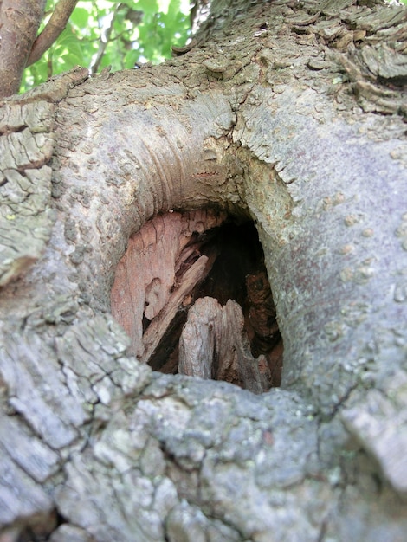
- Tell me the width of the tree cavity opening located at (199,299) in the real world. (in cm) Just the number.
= 8.8
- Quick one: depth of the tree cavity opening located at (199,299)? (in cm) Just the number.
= 37.4
